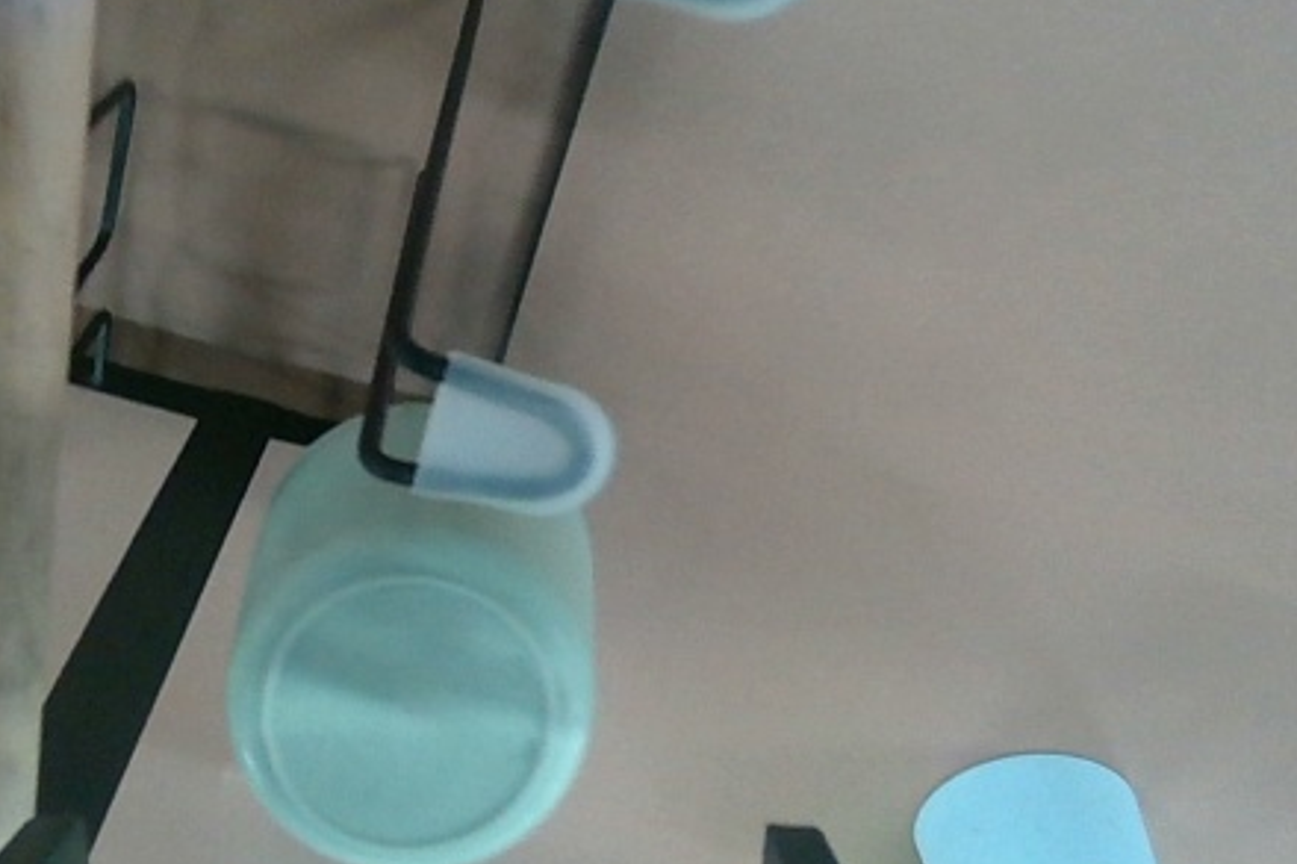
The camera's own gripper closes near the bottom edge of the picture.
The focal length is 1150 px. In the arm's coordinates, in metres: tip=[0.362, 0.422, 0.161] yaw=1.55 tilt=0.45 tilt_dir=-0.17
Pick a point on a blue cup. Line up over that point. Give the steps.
Blue cup: pixel (411, 659)
Spot straight below the gripper: (471, 617)
Offset right in the picture ≈ -0.011 m
Offset up in the picture ≈ -0.008 m
Picture right, in the arm's axes = (cos(yaw), sin(yaw)) = (cos(1.55), sin(1.55)) = (0.021, 1.000)
Picture up, in the arm's axes = (-sin(yaw), cos(yaw)) = (-1.000, 0.021)
Move = offset right × picture right + offset up × picture up = -0.011 × (0.021, 1.000) + (-0.008) × (-1.000, 0.021) = (0.008, -0.011) m
Target = tip + move = (0.362, 0.422) + (0.008, -0.011) = (0.370, 0.411) m
Length of the move = √(0.008² + (-0.011)²) = 0.014 m
Lined up before moving (within 0.02 m)? 0.014 < 0.02, so yes
